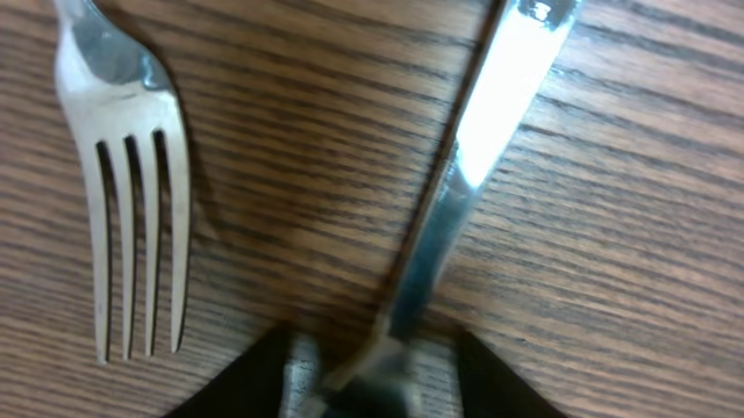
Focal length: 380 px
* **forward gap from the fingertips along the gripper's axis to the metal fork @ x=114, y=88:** 0.011 m
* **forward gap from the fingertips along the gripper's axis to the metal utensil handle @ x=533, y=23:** 0.014 m
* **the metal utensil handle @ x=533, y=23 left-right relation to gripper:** right
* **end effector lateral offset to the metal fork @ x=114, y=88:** left: 0.053 m
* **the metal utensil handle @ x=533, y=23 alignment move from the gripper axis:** right: 0.033 m, then up: 0.073 m
